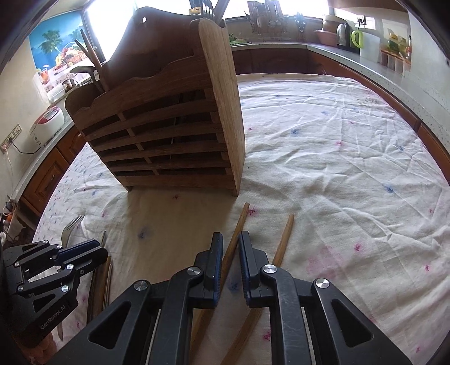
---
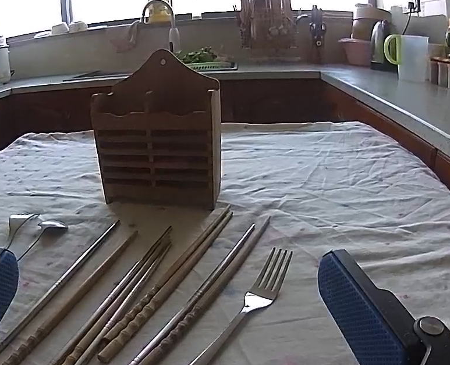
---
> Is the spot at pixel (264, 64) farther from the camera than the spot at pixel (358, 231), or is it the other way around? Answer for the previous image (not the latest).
spot at pixel (264, 64)
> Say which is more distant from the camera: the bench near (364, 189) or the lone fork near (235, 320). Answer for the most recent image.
bench
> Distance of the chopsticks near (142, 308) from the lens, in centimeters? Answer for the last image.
26
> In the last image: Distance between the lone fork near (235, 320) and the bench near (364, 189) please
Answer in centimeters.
28
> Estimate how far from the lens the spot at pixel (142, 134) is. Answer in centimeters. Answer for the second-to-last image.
11
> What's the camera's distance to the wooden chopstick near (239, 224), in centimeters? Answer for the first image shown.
13
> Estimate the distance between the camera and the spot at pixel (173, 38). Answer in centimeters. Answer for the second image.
174
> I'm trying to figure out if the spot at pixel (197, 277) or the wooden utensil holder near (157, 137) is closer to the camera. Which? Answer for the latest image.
spot at pixel (197, 277)
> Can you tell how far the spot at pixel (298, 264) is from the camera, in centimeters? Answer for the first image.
11
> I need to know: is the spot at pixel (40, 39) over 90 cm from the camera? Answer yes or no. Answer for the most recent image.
yes
